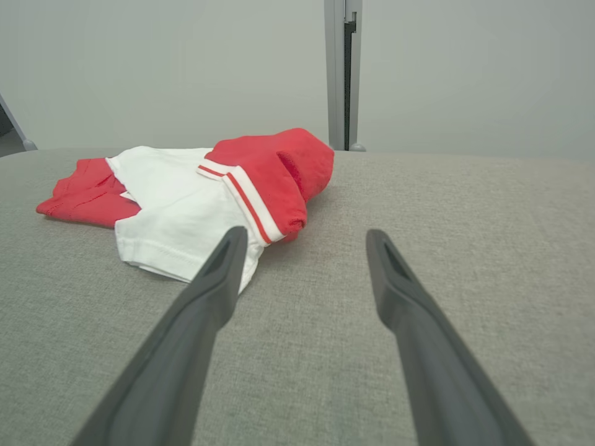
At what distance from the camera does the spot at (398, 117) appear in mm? 637 mm
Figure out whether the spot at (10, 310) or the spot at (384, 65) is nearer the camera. The spot at (10, 310)
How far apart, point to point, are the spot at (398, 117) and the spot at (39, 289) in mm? 640 mm
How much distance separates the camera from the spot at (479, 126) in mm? 601 mm
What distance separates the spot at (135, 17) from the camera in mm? 646 mm
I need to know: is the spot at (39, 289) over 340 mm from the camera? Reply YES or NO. NO
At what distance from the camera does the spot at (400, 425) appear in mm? 141 mm
